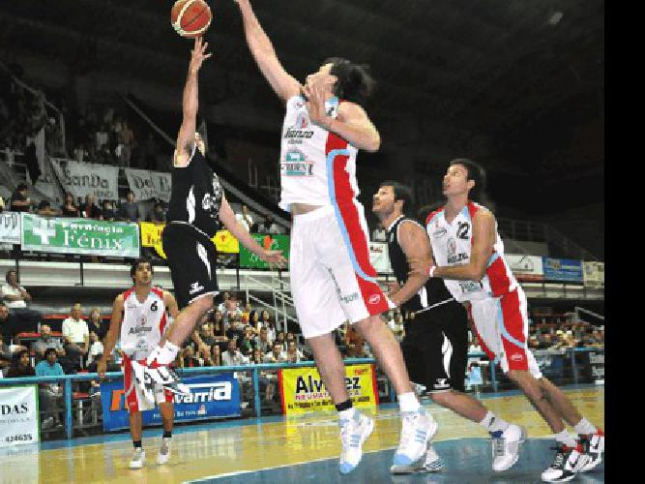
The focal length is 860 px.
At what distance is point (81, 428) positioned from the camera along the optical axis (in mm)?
10691

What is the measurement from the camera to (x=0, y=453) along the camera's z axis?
8.69m

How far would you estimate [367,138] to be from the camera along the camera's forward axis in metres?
4.46

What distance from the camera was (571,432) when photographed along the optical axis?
25.2 ft

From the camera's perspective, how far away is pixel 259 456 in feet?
22.7

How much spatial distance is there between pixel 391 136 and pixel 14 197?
16292 mm

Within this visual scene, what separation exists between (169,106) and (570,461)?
826 inches

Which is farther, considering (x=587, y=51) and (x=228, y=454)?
(x=587, y=51)

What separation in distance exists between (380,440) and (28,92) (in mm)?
14818

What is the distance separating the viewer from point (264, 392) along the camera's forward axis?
13.6 metres

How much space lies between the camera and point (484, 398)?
51.1 feet

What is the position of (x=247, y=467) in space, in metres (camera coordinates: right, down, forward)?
(-0.53, 1.59, 6.06)

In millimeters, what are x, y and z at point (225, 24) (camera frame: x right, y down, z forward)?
(-2437, -5489, 21617)

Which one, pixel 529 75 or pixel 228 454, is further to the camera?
pixel 529 75

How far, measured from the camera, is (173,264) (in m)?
6.21

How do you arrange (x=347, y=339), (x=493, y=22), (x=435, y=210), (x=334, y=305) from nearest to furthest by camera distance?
(x=334, y=305)
(x=435, y=210)
(x=347, y=339)
(x=493, y=22)

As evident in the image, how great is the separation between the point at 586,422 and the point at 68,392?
7026 mm

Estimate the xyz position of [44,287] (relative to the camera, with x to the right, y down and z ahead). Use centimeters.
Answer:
(-518, 84, 1569)

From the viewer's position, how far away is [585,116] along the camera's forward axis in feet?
105

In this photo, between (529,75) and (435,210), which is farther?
(529,75)

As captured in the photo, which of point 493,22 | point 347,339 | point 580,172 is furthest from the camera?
point 580,172

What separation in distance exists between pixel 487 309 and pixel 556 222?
95.8 ft

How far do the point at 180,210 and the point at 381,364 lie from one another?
229 cm
